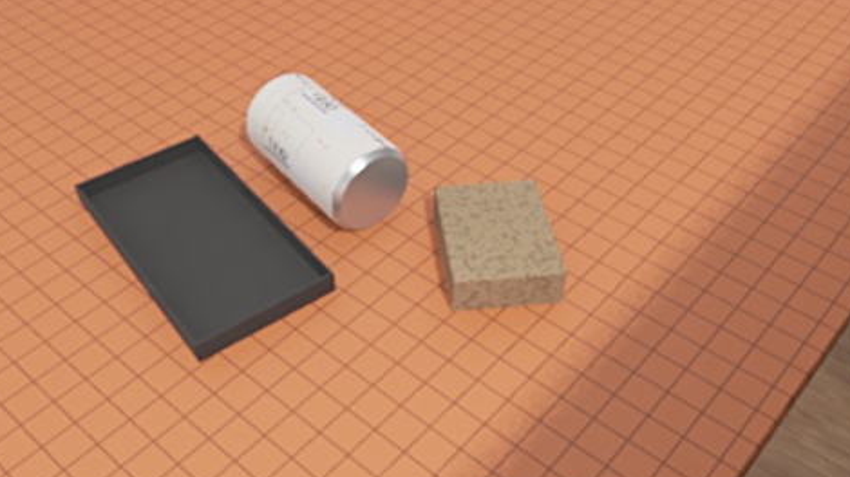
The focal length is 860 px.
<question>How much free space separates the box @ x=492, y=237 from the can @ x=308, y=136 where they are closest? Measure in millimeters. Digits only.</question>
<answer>19</answer>
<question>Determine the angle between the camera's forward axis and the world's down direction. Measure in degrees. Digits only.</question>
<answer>47</answer>
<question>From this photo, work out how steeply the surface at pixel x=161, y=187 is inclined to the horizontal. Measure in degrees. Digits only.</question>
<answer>0</answer>
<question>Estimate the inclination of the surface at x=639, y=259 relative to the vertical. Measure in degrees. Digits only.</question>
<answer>90</answer>
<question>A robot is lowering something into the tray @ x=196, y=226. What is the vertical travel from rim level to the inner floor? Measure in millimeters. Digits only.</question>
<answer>14</answer>
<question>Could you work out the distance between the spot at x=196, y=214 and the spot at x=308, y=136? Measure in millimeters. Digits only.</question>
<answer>104</answer>
